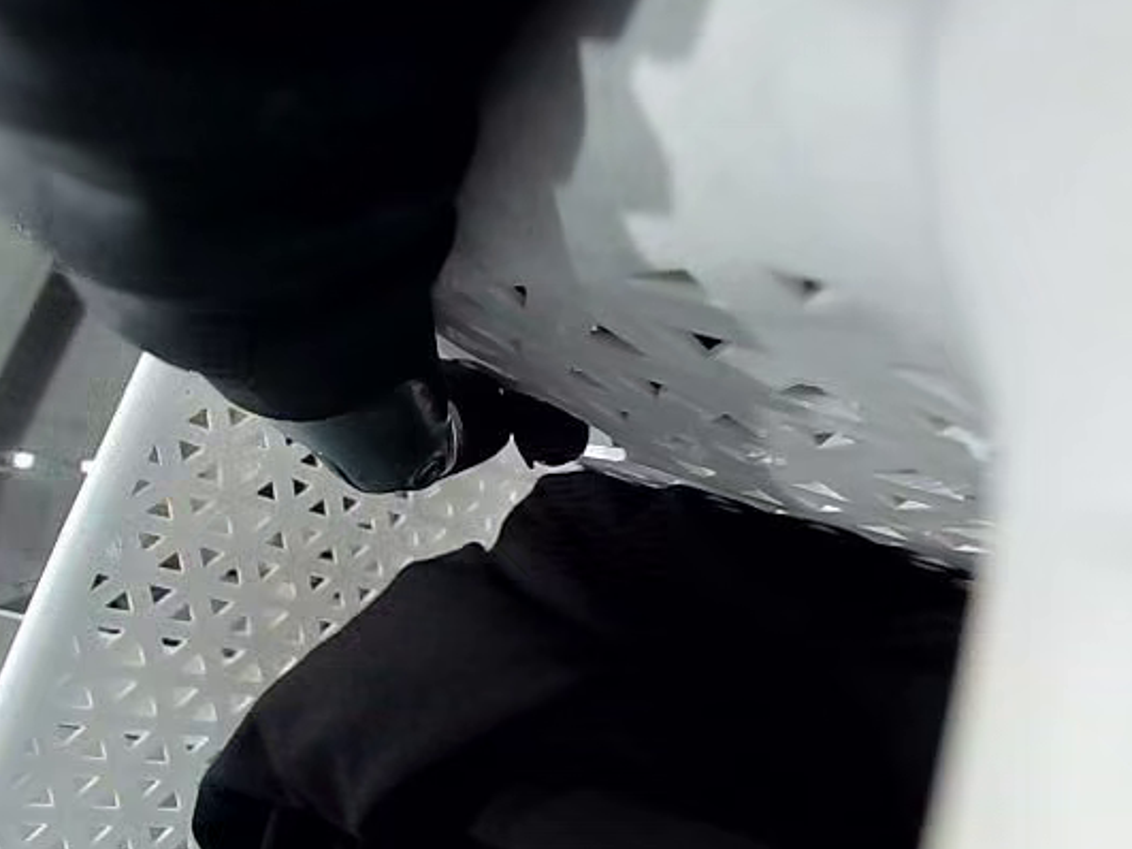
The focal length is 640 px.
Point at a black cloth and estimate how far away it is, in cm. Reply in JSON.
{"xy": [438, 783], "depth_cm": 13.3}
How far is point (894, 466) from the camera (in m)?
0.086
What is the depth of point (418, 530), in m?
0.233
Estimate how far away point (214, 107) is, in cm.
4.5
